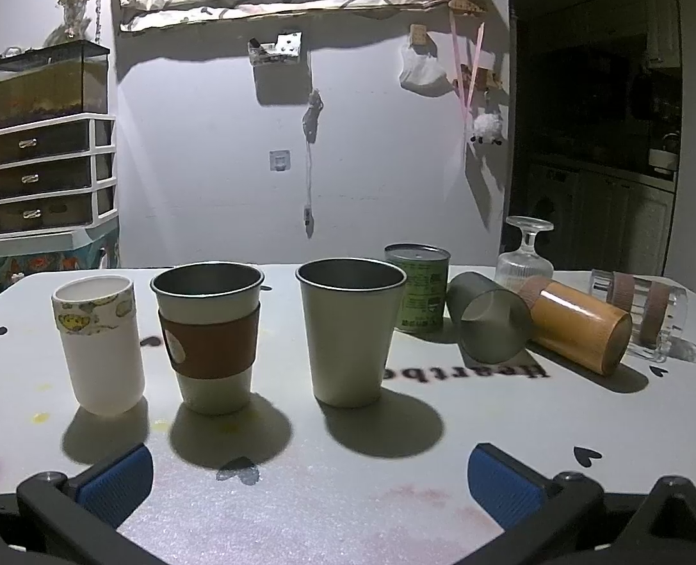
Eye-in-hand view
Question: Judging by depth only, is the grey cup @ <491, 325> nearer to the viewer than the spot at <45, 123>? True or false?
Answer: true

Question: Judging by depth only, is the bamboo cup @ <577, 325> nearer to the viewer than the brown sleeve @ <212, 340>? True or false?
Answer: false

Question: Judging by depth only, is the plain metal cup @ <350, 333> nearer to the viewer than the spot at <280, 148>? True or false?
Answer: true

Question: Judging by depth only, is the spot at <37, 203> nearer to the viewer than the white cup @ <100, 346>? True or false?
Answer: false

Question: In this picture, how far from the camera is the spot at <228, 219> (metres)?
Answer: About 1.329 m from the camera.

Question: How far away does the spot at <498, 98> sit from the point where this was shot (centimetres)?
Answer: The depth is 128.8 cm.

